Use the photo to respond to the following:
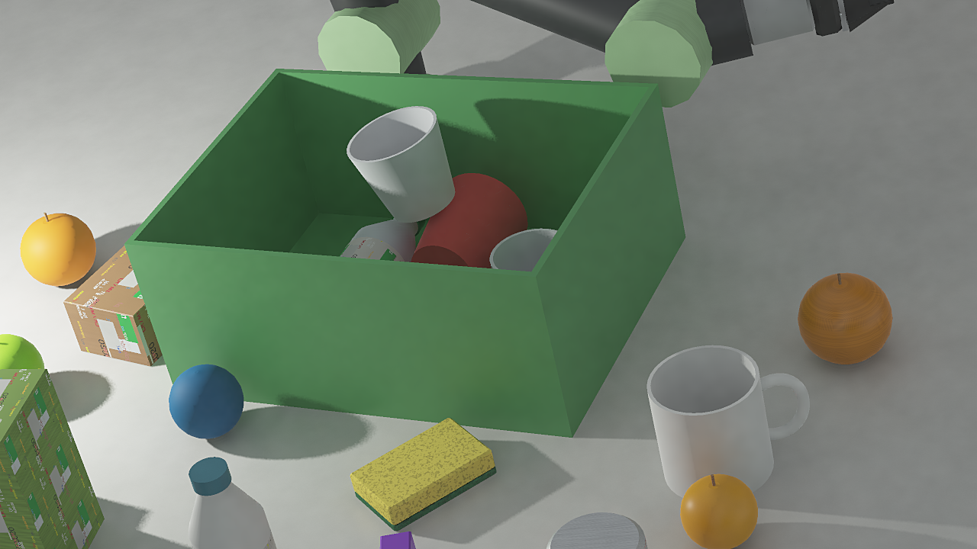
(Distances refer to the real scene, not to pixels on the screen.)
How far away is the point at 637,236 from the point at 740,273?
0.113 meters

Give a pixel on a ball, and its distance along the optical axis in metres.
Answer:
(206, 401), 2.036 metres

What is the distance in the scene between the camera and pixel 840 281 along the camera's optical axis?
6.414 ft

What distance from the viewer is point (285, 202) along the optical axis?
229.0 centimetres

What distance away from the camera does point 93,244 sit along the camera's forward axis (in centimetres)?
232.7

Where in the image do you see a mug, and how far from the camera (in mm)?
(721, 431), 1830 mm

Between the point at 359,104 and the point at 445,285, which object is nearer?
the point at 445,285

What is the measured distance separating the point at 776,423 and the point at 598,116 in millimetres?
365

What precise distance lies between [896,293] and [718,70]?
0.461 m

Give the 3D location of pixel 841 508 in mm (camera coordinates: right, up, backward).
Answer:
(280, -185, -1837)

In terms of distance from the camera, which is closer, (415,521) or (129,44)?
(415,521)

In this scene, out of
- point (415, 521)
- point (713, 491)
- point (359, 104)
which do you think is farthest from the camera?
point (359, 104)

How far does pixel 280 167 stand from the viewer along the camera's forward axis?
2277mm

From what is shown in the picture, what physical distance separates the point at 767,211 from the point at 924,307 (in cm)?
22.6

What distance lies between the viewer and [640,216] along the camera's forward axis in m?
2.084

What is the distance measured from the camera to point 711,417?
1.821 meters

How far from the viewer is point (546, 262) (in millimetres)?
1900

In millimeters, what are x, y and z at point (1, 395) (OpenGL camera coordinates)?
(-399, -99, -1901)

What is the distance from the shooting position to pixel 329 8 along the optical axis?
273.1 cm
